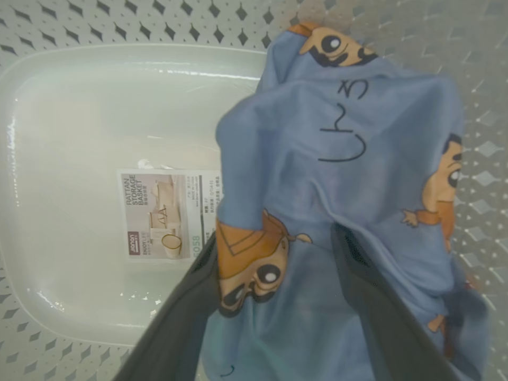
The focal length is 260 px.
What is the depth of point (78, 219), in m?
0.147
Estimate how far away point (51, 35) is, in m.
0.110
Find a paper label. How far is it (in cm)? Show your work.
Position in the image: (171, 197)
Edge pixels: (170, 170), (170, 260)
Size in the image = 260 - 170 = 90 px
Physical size ≈ 5.5 cm
Depth = focal length × physical size / size in the image = 260 × 5.5 / 90 = 15.9 cm
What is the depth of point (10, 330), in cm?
14.4
